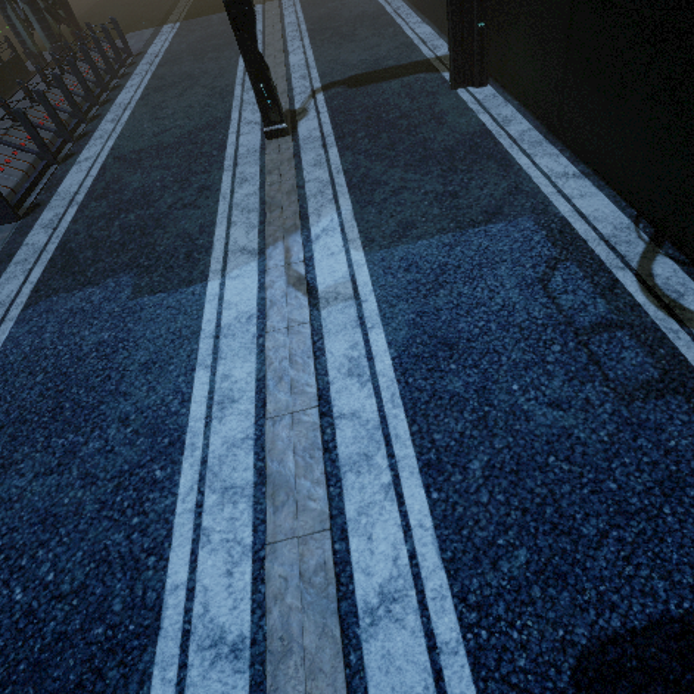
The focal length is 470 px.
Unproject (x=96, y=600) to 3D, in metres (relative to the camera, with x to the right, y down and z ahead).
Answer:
(-2.02, 2.04, 4.19)

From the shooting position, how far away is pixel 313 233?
712cm

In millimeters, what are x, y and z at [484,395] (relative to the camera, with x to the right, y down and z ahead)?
(1365, 468, 4624)

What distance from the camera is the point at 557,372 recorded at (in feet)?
15.1

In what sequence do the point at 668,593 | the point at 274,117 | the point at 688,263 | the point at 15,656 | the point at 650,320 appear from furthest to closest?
1. the point at 274,117
2. the point at 688,263
3. the point at 650,320
4. the point at 15,656
5. the point at 668,593

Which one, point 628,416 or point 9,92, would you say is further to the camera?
point 9,92

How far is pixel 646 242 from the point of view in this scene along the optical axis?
18.1 ft

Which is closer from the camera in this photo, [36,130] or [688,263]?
[688,263]

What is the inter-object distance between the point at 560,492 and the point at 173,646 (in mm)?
3218

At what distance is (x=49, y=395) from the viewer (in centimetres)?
590

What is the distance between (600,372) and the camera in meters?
4.51

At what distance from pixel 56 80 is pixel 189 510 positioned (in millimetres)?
12068

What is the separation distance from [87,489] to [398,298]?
381cm

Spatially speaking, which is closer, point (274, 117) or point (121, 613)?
point (121, 613)

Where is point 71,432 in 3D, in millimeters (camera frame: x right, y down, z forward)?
(-2963, 897, 5446)

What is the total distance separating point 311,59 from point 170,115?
14.0 feet

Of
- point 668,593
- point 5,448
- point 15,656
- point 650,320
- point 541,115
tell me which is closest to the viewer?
point 668,593

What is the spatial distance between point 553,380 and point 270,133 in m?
7.67

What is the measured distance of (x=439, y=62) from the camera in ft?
35.8

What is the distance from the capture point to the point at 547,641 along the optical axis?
129 inches

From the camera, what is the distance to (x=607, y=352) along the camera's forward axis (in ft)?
15.2

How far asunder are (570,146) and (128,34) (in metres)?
20.1

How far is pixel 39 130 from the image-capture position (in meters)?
11.2
